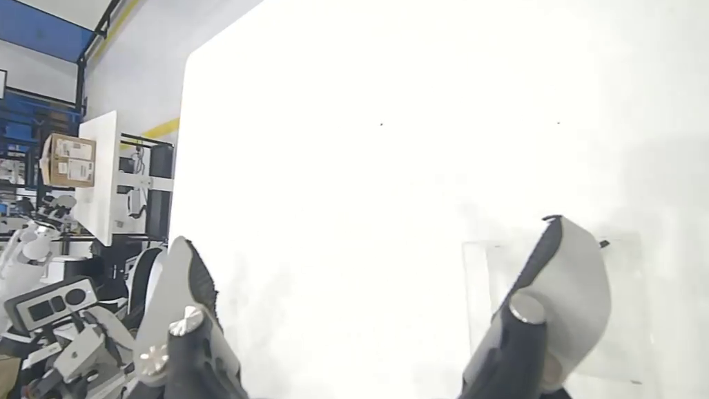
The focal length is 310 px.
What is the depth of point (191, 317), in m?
0.08
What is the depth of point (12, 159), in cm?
338.7
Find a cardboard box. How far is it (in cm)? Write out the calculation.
Pixel: (69, 157)
Edges: (66, 186), (69, 135)
Size in pixels = √((69 − 66)² + (186 − 135)²) = 51 px
Actual size ≈ 23.5 cm
Depth = focal length × actual size / size in pixels = 310 × 23.5 / 51 = 142.8 cm
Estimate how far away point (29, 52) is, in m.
3.63
